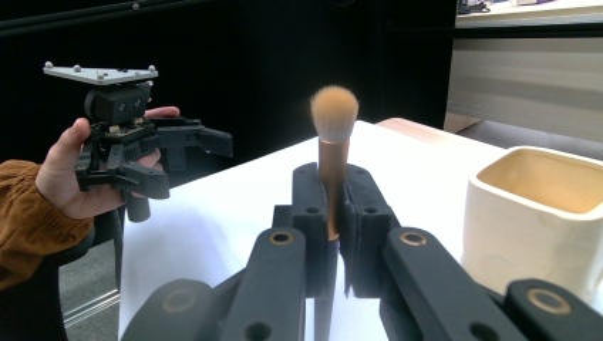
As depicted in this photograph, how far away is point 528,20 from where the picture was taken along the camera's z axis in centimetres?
118.0

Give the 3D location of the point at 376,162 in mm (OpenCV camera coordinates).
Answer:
(124, -13, 505)

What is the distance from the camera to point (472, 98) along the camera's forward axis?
1.548 metres

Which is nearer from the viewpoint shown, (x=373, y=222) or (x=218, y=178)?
(x=373, y=222)

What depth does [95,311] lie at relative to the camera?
1.207 meters

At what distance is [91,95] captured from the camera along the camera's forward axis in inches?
10.96

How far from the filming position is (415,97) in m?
1.380

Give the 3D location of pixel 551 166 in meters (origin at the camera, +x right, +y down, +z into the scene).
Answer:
(0.202, -0.003, 0.247)

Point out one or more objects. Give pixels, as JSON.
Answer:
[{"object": "makeup brush", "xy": [334, 142]}]

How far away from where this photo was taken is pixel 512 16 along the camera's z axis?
123.8cm

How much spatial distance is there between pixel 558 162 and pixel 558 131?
1364 mm

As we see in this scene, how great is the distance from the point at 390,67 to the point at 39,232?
1406 mm

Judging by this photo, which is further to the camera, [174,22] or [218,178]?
[174,22]

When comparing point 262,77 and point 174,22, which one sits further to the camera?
point 262,77

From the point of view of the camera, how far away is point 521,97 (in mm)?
1352

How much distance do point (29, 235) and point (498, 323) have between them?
0.395 metres

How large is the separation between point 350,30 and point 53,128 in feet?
3.975

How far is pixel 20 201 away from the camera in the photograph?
294mm
